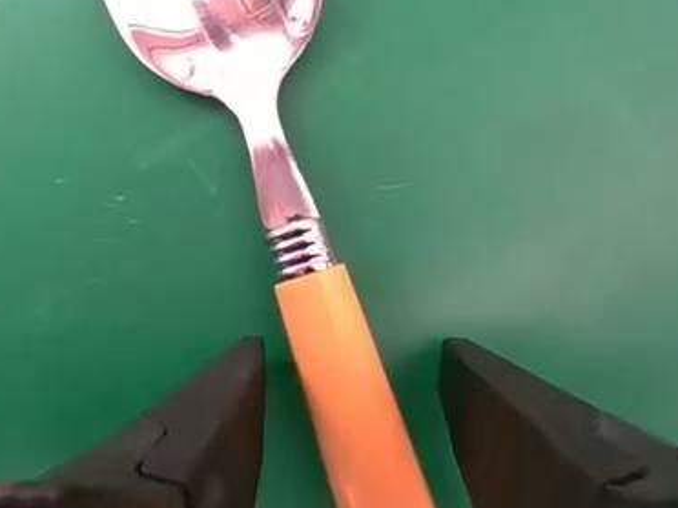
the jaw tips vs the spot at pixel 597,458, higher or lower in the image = higher
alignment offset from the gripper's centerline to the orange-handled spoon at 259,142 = 0.018 meters left, then 0.038 meters up
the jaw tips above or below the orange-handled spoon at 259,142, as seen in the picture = below
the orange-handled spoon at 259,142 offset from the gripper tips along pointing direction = 0.012 meters
